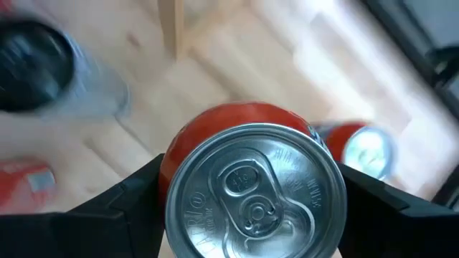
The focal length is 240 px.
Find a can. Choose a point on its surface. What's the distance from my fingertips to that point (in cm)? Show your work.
Where the fingertips would meet: at (251, 167), depth ≈ 10.9 cm
Can: at (255, 201), depth ≈ 6.9 cm
Forward = object depth - fingertip depth = 6.9 - 10.9 = -4.0 cm
Right of the fingertips ≈ -0.3 cm
Down from the fingertips ≈ 0.3 cm
Straight-line distance = √(forward² + right² + down²) = √((-4.0)² + (-0.3)² + 0.3²) = 4.0 cm
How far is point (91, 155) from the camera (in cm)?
27.4
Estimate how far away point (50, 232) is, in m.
0.038
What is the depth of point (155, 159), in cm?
9.7
